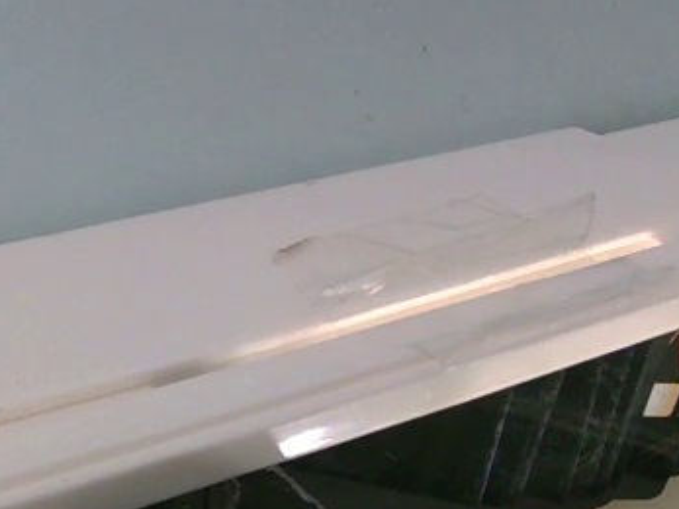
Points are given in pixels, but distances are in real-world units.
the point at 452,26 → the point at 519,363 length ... 7.6 centimeters.
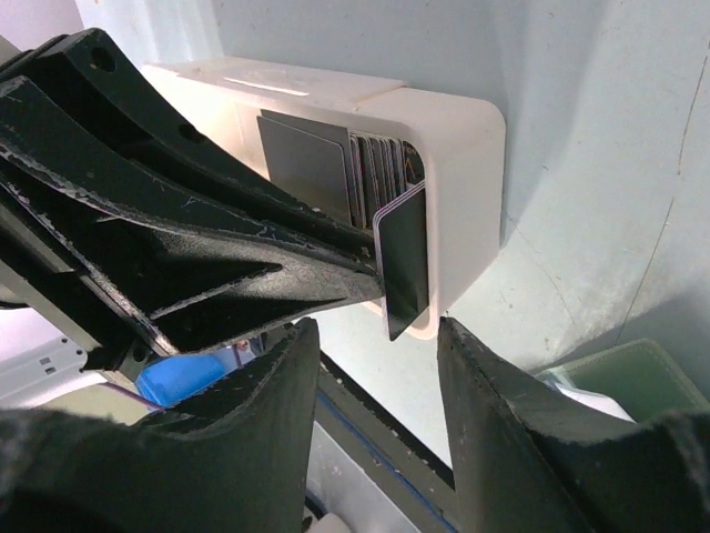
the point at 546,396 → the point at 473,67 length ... 16.1 centimeters.
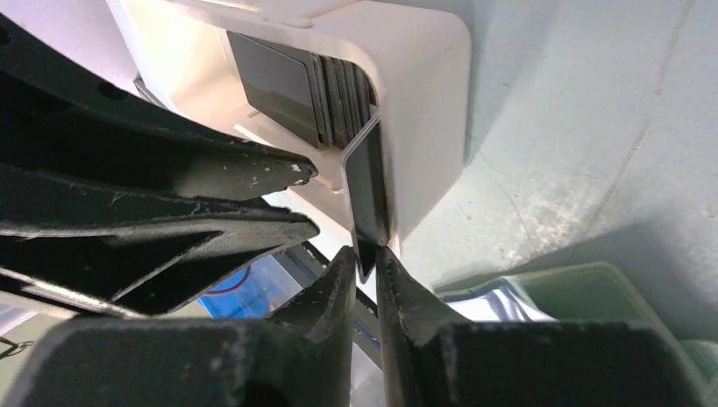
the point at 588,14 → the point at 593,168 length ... 5.5 centimeters.
